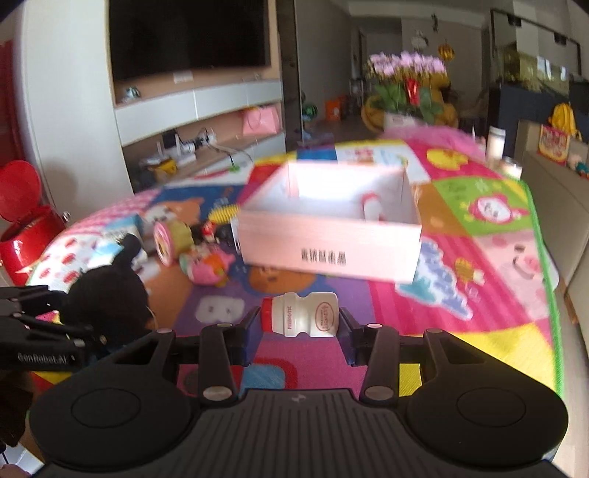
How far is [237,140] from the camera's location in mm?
2124

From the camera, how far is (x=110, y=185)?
1.058 metres

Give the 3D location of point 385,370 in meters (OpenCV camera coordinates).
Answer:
(0.023, 0.033, 0.066)

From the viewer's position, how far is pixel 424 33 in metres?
3.644

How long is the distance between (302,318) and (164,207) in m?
0.462

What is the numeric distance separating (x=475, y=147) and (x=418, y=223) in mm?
667

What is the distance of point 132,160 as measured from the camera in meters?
1.368

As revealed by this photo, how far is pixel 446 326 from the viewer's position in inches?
9.02

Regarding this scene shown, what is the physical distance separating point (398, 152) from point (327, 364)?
23.18 inches

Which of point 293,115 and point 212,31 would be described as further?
point 293,115

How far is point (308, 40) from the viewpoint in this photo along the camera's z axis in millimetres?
3050

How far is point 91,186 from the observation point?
963 mm

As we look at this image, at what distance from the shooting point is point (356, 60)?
486.0 centimetres

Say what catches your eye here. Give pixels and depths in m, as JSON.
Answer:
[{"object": "plush", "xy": [107, 290], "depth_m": 0.173}, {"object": "box", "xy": [331, 250], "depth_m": 0.282}, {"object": "bottle", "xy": [300, 319], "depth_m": 0.121}]

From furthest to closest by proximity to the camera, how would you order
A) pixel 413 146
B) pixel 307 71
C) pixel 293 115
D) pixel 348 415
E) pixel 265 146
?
pixel 307 71 > pixel 293 115 > pixel 265 146 > pixel 413 146 > pixel 348 415

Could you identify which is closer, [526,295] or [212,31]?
[526,295]

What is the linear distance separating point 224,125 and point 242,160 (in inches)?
18.02

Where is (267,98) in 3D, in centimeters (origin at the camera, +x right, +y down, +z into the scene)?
(-27.1, -127.9, 209.5)
